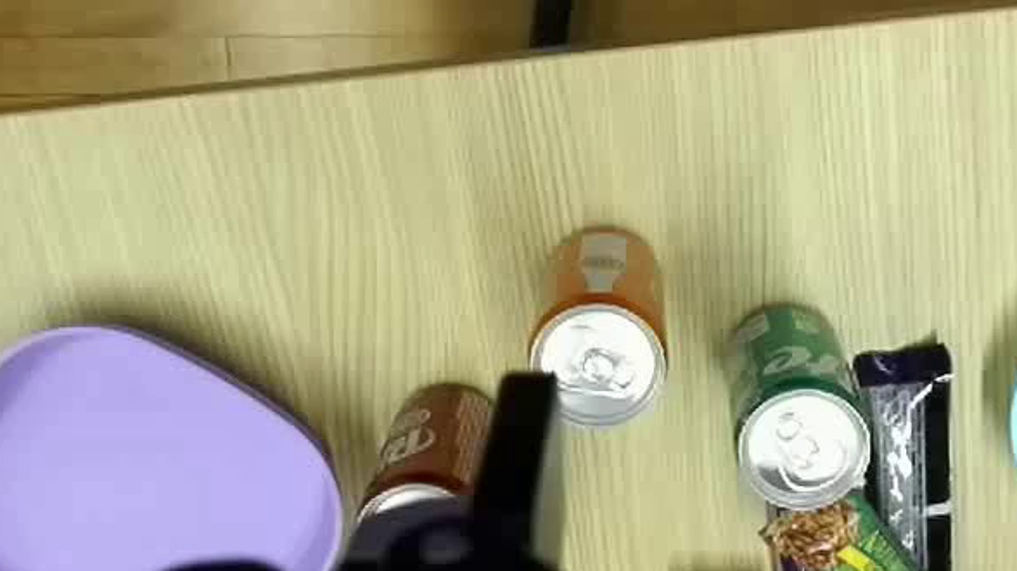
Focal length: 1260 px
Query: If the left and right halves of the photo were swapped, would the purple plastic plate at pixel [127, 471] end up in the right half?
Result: yes
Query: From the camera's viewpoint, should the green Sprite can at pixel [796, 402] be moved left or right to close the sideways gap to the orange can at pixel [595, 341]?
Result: left
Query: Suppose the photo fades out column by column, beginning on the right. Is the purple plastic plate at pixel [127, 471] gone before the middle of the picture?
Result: no
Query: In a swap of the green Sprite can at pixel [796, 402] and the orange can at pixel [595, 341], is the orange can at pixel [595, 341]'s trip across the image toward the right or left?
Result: right
